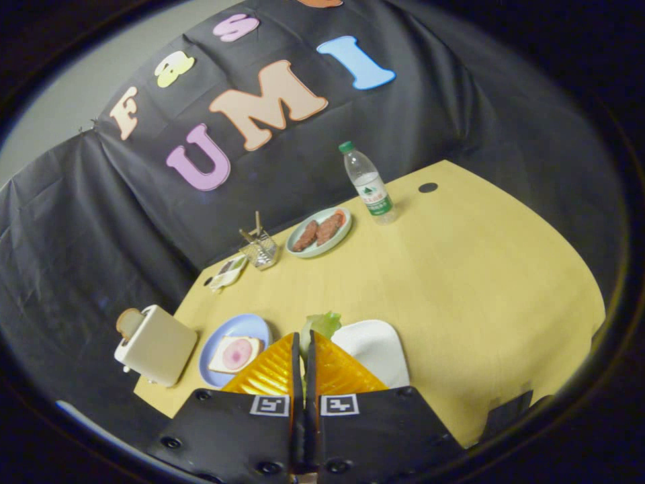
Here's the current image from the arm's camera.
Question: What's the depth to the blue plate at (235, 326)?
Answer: ~449 mm.

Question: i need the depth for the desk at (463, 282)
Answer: ~287 mm.

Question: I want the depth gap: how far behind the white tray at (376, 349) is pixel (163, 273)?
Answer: ~725 mm.

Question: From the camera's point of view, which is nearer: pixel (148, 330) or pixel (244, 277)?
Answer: Pixel (148, 330).

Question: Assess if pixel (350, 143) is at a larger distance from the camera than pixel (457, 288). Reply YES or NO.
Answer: YES.

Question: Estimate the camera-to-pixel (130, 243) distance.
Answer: ~852 mm.

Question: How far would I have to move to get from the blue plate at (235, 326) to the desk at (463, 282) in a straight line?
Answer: ~478 mm.

